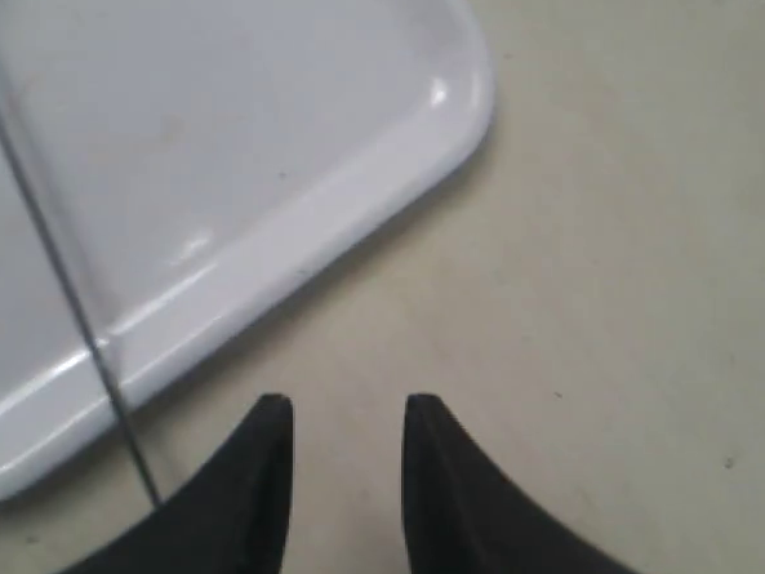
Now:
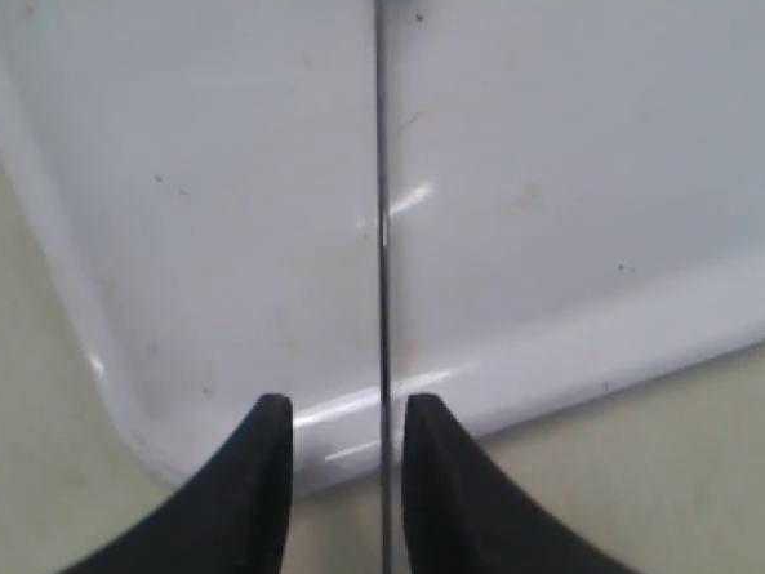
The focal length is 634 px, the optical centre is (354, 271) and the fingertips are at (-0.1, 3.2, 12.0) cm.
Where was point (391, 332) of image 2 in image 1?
[76, 287]
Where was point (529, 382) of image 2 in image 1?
[234, 289]
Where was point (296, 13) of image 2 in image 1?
out of view
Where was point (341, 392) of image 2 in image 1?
[49, 362]
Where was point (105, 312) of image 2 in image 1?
out of view
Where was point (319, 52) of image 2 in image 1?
out of view
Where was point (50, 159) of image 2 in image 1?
out of view
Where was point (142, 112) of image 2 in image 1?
out of view
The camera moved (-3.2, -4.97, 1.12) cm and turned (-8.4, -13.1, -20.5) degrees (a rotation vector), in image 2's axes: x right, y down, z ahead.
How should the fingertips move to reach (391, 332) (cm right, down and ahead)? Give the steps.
Match in image 1: (76, 287)
Lens distortion: small
Corrected for the turn = (76, 287) rotated by (8.4, 13.1, 20.5) degrees = (257, 128)
Shift in y = 128 - 332 = -204 px
Pixels from centre = 128 - 271 = -143 px
Depth = (focal length * move down - pixels from centre * move ahead) / shift = (634 * (-4.97) - (-143) * 1.12) / (-204) = (-3150.98 - (-160.16)) / (-204) = -2990.82 / (-204) = 14.7 cm
Right of the camera = (x - centre x) * depth / focal length = (391 - 354) * 14.7 / 634 = 0.9 cm
Down from the camera = (y - centre y) * depth / focal length = (332 - 271) * 14.7 / 634 = 1.4 cm
Offset = (right, down, depth) - fingertips = (0.9, 1.4, 14.7) - (-0.1, 3.2, 12.0) = (1.0, -1.8, 2.7) cm
Would closing now pinch that exact spot? no
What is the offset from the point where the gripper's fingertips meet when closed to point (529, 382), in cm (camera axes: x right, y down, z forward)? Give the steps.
Match in image 1: (234, 289)
Lens distortion: small
Corrected for the turn = (234, 289) rotated by (8.4, 13.1, 20.5) degrees = (395, 180)
Shift in y = 180 - 382 = -202 px
Pixels from centre = 180 - 271 = -91 px
Depth = (focal length * move down - pixels from centre * move ahead) / shift = (634 * (-4.97) - (-91) * 1.12) / (-202) = (-3150.98 - (-101.92)) / (-202) = -3049.06 / (-202) = 15.1 cm
Right of the camera = (x - centre x) * depth / focal length = (529 - 354) * 15.1 / 634 = 4.2 cm
Down from the camera = (y - centre y) * depth / focal length = (382 - 271) * 15.1 / 634 = 2.6 cm
Offset = (right, down, depth) - fingertips = (4.2, 2.6, 15.1) - (-0.1, 3.2, 12.0) = (4.3, -0.6, 3.1) cm
Would closing now pinch that exact spot? no
